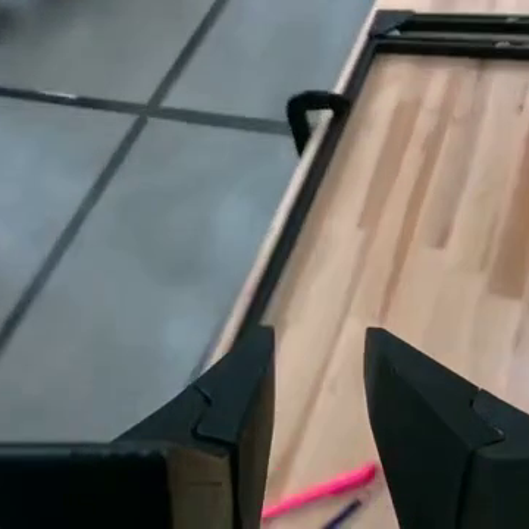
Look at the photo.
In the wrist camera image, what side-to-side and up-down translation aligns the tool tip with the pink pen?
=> right by 5.9 centimeters and down by 30.1 centimeters
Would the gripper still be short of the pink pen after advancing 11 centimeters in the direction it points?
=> yes
